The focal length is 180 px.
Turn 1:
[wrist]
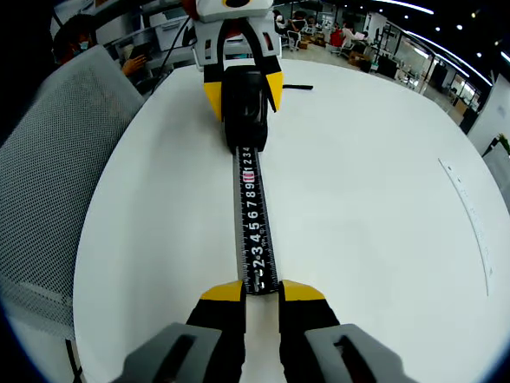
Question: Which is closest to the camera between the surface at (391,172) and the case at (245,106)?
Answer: case at (245,106)

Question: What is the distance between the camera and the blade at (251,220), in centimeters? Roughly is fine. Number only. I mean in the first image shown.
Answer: 14

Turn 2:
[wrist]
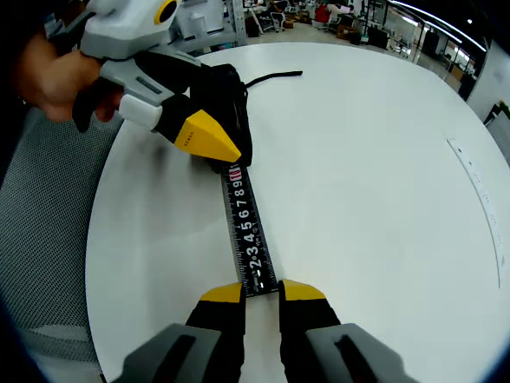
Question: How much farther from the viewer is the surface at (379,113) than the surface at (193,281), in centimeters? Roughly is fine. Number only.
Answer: 8

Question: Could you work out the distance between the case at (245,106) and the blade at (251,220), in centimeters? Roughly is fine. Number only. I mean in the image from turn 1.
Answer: 11

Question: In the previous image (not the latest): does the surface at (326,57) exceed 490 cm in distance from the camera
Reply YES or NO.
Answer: NO.

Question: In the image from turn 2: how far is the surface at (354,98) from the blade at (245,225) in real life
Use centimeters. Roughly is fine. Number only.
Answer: 25

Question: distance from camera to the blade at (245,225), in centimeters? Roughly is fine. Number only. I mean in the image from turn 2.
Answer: 13

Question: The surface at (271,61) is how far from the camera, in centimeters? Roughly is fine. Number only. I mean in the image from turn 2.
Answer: 31

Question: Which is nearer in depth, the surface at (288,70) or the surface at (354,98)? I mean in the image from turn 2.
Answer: surface at (354,98)

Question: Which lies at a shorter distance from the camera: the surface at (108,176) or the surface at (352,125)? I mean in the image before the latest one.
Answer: surface at (108,176)

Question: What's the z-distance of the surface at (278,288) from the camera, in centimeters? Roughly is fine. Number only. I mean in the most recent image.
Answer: 10

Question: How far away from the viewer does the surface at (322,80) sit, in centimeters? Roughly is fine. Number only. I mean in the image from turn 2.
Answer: 26

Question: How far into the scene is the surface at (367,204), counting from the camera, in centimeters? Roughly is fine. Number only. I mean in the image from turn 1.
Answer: 16

